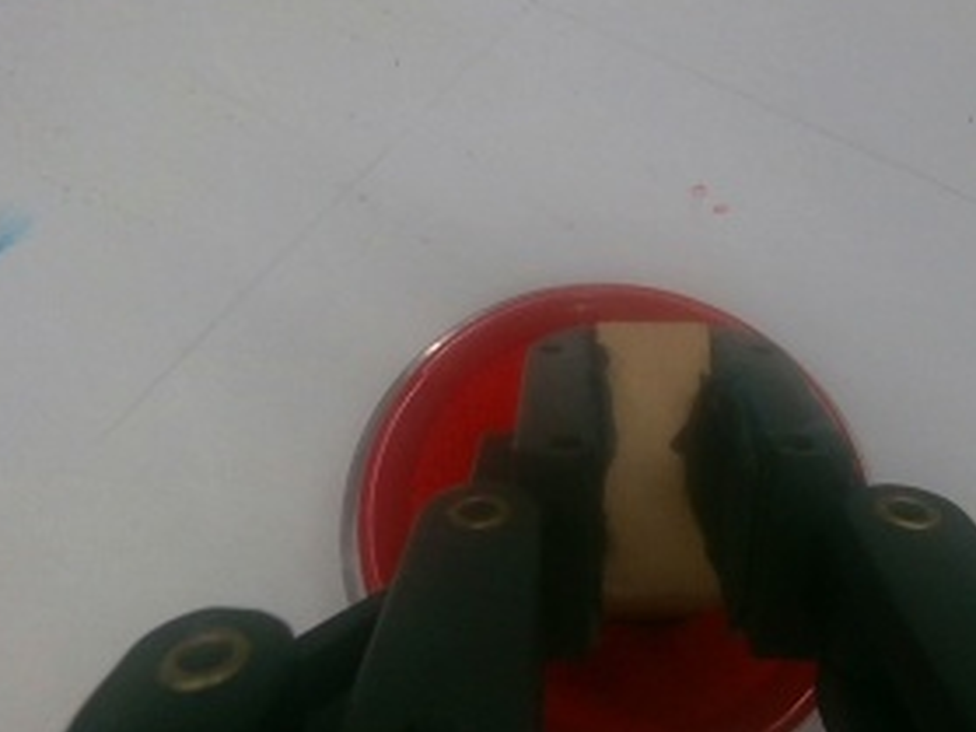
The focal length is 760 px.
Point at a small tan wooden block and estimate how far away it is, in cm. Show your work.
Pixel: (655, 565)
Edges: (654, 322), (661, 616)
Apparent span = sqrt((661 - 654)^2 + (616 - 322)^2) = 294 px
Actual span: about 3.6 cm
Depth = focal length * actual span / apparent span = 760 * 3.6 / 294 = 9.3 cm
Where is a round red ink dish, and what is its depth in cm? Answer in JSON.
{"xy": [673, 712], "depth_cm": 9.8}
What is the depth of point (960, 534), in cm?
6.8
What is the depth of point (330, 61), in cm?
17.0
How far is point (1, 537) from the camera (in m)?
0.117
